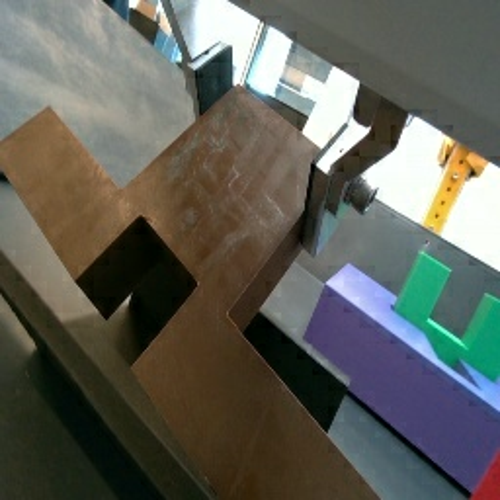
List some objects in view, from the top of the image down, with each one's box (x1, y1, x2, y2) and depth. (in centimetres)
1. yellow perforated metal beam: [424, 139, 486, 234], 53.5 cm
2. green U-shaped block: [395, 252, 500, 381], 31.6 cm
3. purple block: [305, 266, 500, 492], 22.1 cm

